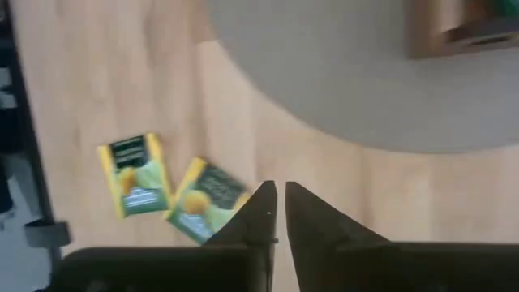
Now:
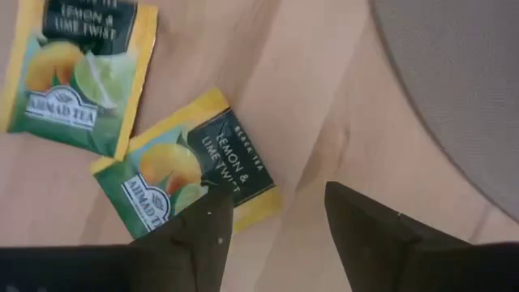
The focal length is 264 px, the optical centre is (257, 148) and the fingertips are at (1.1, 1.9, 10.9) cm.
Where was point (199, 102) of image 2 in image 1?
[192, 166]
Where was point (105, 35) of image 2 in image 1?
[138, 156]
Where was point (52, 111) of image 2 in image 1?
[135, 201]
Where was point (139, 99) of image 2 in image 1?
[167, 177]
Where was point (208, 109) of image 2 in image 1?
[197, 168]
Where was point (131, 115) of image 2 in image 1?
[168, 186]
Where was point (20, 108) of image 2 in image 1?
[123, 205]
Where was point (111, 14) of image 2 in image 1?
[136, 145]
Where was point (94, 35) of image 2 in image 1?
[134, 158]
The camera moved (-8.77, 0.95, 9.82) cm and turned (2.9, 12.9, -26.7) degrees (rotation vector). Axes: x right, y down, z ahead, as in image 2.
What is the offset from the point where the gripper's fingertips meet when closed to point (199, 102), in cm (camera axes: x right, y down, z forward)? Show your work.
Same point in image 1: (192, 166)
Lens distortion: small
Without the rotation = (192, 166) rotated by (-2.9, -12.9, 26.7) degrees = (122, 133)
Shift in x = 122 - 199 = -77 px
Pixels from centre = 122 - 257 = -135 px
Depth = (focal length * move right - pixels from centre * move ahead) / shift = (264 * (-8.77) - (-135) * 9.82) / (-77) = (-2315.28 - (-1325.7)) / (-77) = -989.58 / (-77) = 12.9 cm
Right of the camera = (x - centre x) * depth / focal length = (199 - 257) * 12.9 / 264 = -2.8 cm
Down from the camera = (y - centre y) * depth / focal length = (102 - 148) * 12.9 / 264 = -2.2 cm
Offset = (right, down, depth) - fingertips = (-2.8, -2.2, 12.9) - (1.1, 1.9, 10.9) = (-3.9, -4.1, 2.0) cm
Between the fingers? no
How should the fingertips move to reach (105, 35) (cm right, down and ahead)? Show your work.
Same point in image 1: (138, 156)
Lens distortion: small
Without the rotation = (138, 156) rotated by (-2.9, -12.9, 26.7) degrees = (67, 94)
Shift in y = 94 - 35 = 59 px
Pixels from centre = 94 - 148 = -54 px
Depth = (focal length * move down - pixels from centre * move ahead) / shift = (264 * 0.95 - (-54) * 9.82) / 59 = (250.8 - (-530.28)) / 59 = 781.08 / 59 = 13.2 cm
Right of the camera = (x - centre x) * depth / focal length = (105 - 257) * 13.2 / 264 = -7.6 cm
Down from the camera = (y - centre y) * depth / focal length = (35 - 148) * 13.2 / 264 = -5.6 cm
Offset = (right, down, depth) - fingertips = (-7.6, -5.6, 13.2) - (1.1, 1.9, 10.9) = (-8.7, -7.5, 2.3) cm
Between the fingers? no
